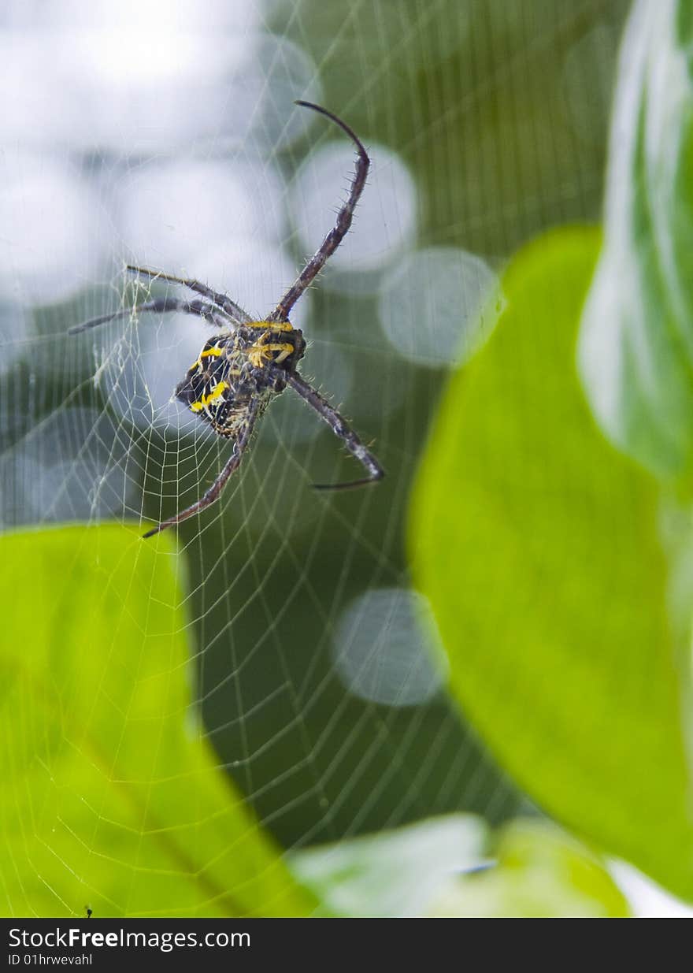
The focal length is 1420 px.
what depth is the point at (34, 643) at Maybe 4.1 inches.
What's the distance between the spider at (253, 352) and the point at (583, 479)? Best guess: 1.6 inches.
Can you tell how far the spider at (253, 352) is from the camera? 5.6 inches or so.
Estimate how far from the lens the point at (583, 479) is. Its depth is about 4.6 inches.
